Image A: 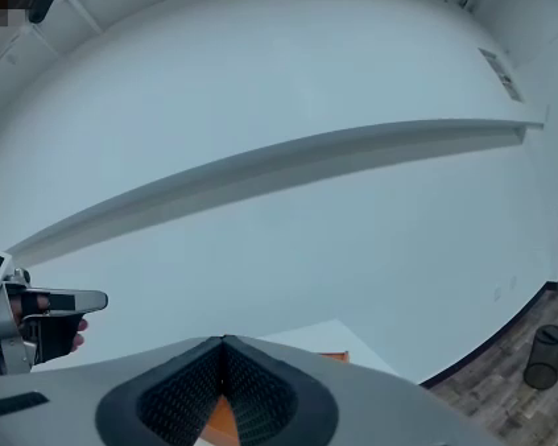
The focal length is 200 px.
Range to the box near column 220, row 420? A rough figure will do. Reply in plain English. The box near column 220, row 420 sits 11 inches from the camera.
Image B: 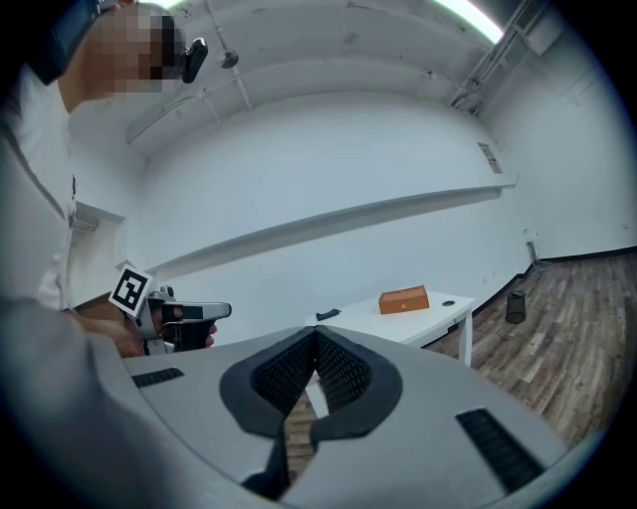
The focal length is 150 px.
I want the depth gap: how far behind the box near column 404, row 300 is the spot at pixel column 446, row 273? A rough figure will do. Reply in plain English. The extra depth of the spot at pixel column 446, row 273 over the box near column 404, row 300 is 24 inches.
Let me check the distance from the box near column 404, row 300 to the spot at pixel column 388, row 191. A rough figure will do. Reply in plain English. distance from the box near column 404, row 300 to the spot at pixel column 388, row 191 is roughly 37 inches
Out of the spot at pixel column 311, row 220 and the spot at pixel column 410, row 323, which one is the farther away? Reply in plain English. Between the spot at pixel column 311, row 220 and the spot at pixel column 410, row 323, the object deeper in the scene is the spot at pixel column 311, row 220.
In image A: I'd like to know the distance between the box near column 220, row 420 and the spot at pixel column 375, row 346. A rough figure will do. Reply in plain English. distance from the box near column 220, row 420 to the spot at pixel column 375, row 346 is roughly 36 inches
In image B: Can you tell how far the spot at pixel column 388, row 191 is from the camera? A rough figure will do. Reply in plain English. From the lens, the spot at pixel column 388, row 191 is about 47 inches away.
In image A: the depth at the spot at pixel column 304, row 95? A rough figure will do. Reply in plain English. The spot at pixel column 304, row 95 lies at roughly 34 inches from the camera.
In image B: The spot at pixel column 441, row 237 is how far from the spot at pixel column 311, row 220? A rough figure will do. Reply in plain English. The Euclidean distance from the spot at pixel column 311, row 220 to the spot at pixel column 441, row 237 measures 53 inches.
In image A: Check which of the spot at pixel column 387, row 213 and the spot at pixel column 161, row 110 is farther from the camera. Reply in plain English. Between the spot at pixel column 387, row 213 and the spot at pixel column 161, row 110, the object deeper in the scene is the spot at pixel column 387, row 213.
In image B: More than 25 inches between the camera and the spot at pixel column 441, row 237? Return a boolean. True
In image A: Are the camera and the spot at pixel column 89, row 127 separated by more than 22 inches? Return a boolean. True
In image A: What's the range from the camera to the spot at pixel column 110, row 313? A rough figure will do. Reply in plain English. The estimated depth of the spot at pixel column 110, row 313 from the camera is 31 inches.
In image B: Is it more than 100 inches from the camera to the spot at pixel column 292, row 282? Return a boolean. False
